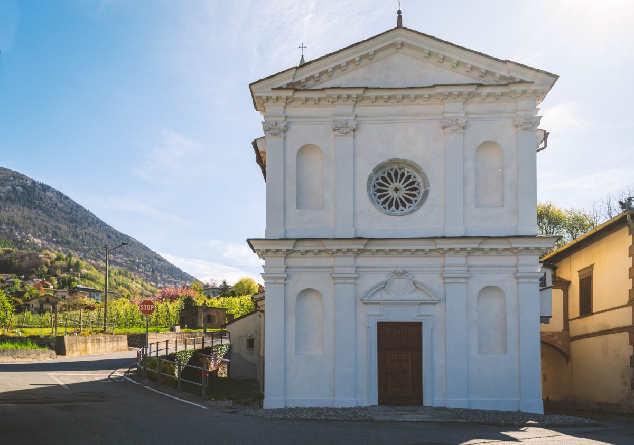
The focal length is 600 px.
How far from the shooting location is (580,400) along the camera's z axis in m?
25.3

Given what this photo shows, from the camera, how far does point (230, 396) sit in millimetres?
21062

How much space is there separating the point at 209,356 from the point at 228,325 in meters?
5.10

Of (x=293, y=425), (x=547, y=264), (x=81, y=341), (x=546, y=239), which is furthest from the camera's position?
(x=81, y=341)

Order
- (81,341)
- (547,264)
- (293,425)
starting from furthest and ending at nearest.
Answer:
(81,341), (547,264), (293,425)

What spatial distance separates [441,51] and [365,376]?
10415mm

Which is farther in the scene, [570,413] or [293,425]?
[570,413]

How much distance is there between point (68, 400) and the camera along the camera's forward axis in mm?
15688

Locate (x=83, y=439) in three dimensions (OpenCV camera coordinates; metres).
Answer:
(-4.20, 3.91, 10.84)

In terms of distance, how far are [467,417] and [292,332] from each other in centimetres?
564

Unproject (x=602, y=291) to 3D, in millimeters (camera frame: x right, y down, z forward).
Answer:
(11098, 2690, 23453)

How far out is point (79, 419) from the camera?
42.4ft

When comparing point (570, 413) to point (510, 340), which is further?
point (570, 413)

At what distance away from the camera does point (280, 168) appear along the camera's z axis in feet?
62.6

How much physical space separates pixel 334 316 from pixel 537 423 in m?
6.30

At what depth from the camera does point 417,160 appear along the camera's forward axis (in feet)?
63.0

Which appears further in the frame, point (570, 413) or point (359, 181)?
point (570, 413)

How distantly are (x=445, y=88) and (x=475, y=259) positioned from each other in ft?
17.8

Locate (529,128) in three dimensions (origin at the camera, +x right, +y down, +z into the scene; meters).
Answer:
(6.69, -2.97, 18.98)

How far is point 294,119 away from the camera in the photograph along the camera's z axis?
19.3 metres

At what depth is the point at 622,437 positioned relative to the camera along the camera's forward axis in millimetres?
13594

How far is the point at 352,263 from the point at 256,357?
14.0 metres

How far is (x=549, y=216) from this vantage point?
5003cm
